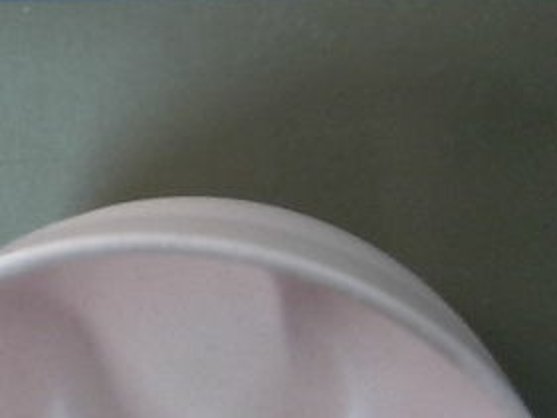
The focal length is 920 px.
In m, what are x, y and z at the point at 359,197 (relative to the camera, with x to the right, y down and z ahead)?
(0.015, -0.002, 0.173)

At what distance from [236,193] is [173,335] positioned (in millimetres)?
31

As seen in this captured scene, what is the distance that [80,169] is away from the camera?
177mm

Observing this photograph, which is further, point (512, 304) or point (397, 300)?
point (512, 304)

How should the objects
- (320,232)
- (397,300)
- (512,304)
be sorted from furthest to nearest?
(512,304) > (320,232) > (397,300)

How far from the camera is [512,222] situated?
172 mm

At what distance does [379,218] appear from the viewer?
0.573 ft

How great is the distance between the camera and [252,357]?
0.182 meters

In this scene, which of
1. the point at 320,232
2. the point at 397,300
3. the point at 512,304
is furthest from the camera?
the point at 512,304

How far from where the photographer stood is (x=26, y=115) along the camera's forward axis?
0.568ft

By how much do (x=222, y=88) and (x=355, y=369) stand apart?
5.9 cm

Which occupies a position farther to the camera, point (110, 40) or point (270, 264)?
point (110, 40)

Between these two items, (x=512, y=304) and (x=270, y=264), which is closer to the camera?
(x=270, y=264)

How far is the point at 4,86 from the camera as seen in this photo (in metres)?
0.171

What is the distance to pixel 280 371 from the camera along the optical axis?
182 mm

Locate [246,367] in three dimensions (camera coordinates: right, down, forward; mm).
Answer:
(-6, 31, 183)

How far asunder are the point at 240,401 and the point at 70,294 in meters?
0.040

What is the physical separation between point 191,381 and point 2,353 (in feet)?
0.122

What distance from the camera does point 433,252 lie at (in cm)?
17.6

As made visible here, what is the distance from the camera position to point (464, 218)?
0.173 metres

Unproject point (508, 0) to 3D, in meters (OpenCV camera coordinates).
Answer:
(0.040, -0.036, 0.157)

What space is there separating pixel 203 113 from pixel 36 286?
4.5 centimetres
